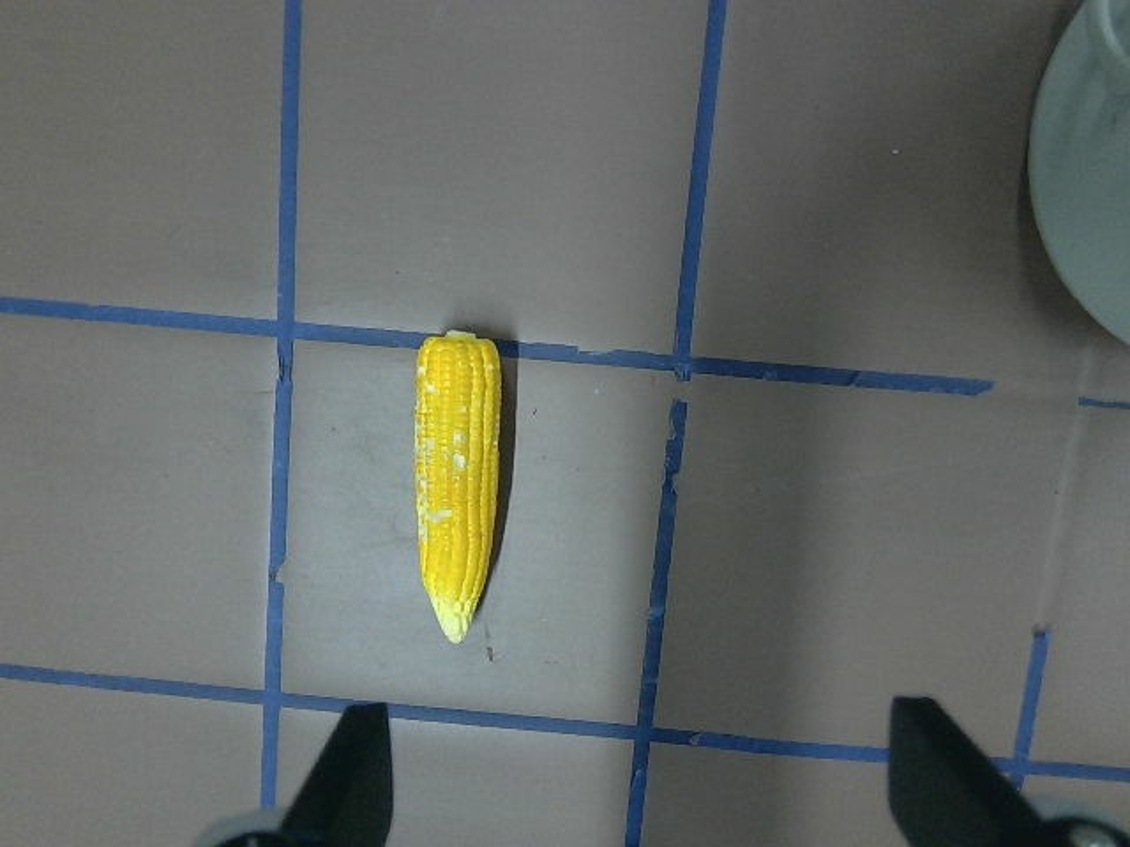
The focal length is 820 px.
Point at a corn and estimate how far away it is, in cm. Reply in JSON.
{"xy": [456, 366], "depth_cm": 46.2}
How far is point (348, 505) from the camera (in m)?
0.51
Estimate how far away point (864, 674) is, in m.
0.51
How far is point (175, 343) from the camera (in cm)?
49.3
